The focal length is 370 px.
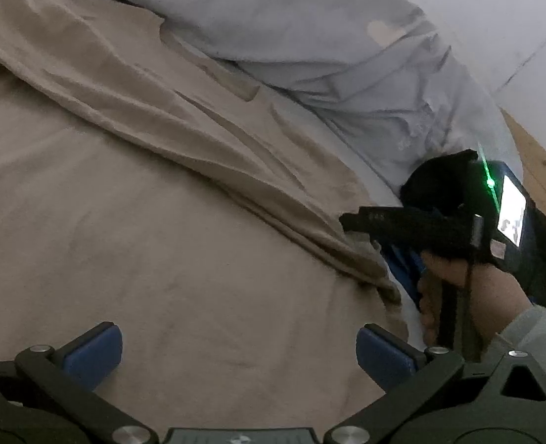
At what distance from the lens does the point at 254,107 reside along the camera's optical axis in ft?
1.467

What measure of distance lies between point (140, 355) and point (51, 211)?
0.266 ft

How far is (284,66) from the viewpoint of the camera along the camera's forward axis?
0.528m

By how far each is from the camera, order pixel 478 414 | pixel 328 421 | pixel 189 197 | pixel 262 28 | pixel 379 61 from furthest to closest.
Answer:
pixel 379 61, pixel 262 28, pixel 189 197, pixel 328 421, pixel 478 414

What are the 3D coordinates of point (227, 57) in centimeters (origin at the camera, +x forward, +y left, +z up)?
(47.9, 6.0, 23.0)

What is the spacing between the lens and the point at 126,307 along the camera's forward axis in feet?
0.510

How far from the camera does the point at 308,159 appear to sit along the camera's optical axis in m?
0.458

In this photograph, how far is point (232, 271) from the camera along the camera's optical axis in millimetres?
223

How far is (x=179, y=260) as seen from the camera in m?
0.199

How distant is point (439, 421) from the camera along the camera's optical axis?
5.9 cm

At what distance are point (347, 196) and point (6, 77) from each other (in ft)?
1.230

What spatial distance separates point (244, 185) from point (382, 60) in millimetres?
461

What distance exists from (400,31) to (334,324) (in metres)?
0.587

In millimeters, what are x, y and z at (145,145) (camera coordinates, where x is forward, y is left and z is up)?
(233, 84, 52)

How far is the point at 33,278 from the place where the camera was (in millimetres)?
130

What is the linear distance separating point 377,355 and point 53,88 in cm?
23.2

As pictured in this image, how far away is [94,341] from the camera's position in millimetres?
106

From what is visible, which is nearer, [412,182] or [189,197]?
[189,197]

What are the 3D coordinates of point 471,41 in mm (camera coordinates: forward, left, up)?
(1118, -751, 673)

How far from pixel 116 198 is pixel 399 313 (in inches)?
10.94

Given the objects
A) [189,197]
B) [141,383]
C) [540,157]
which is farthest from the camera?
[540,157]

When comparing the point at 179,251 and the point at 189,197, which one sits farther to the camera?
the point at 189,197
